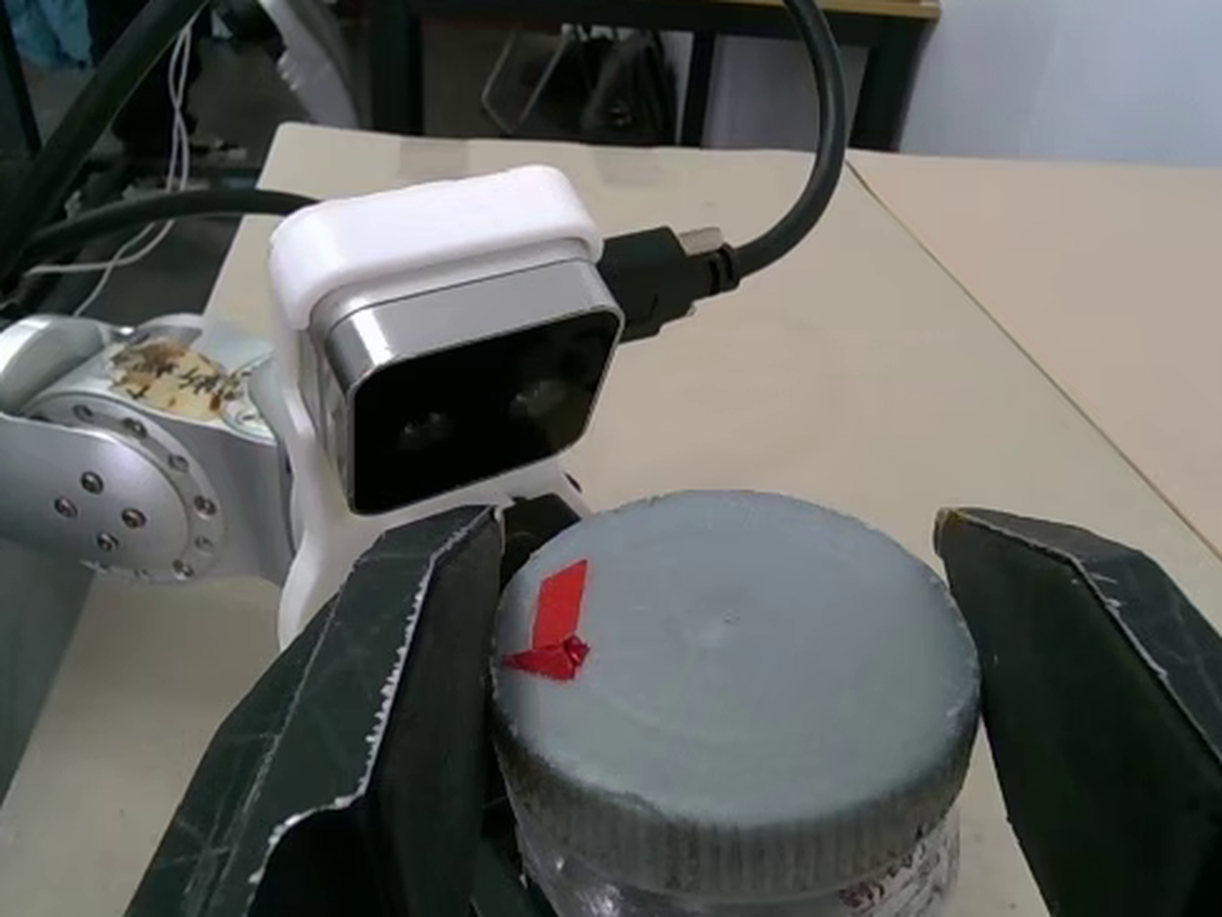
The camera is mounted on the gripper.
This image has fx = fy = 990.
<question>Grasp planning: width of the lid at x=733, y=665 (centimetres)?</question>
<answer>4.2 centimetres</answer>
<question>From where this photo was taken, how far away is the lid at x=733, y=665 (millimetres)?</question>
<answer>88 millimetres</answer>
